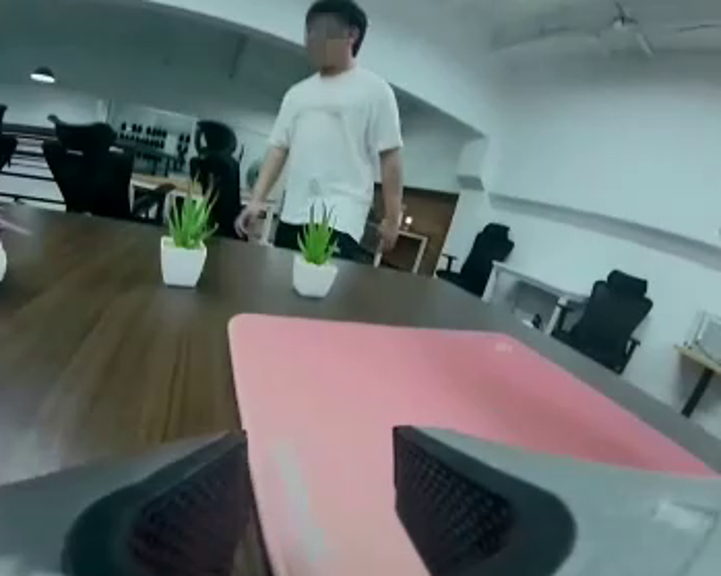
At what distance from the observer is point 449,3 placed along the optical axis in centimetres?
229.2

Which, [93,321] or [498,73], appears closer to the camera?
[93,321]

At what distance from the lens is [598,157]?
232.3 cm

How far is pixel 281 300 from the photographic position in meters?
0.39

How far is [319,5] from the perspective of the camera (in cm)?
85.4

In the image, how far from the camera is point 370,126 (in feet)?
3.37

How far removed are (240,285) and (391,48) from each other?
302.1 centimetres

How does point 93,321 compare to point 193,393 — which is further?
point 93,321

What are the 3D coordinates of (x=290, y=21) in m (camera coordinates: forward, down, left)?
(1.964, -2.140, 0.498)

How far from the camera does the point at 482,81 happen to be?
294.3 centimetres

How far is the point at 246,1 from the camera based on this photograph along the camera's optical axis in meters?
1.75

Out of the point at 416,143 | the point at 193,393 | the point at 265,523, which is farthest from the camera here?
the point at 416,143

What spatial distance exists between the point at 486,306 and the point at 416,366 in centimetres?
49.6

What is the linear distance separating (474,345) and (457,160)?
3947 mm

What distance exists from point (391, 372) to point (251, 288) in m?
0.22

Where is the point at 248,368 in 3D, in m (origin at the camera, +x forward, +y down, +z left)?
(0.220, 0.062, 0.083)

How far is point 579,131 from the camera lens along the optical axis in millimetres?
2442

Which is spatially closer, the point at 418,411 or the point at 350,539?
the point at 350,539

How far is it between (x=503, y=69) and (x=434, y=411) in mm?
4095

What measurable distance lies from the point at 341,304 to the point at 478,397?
0.22 metres

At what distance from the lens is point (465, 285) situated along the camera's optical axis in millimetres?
3192

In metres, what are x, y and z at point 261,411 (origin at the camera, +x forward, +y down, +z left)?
(0.183, 0.079, 0.061)

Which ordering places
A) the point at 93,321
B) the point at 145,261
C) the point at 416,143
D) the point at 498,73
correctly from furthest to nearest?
the point at 416,143 > the point at 498,73 > the point at 145,261 > the point at 93,321
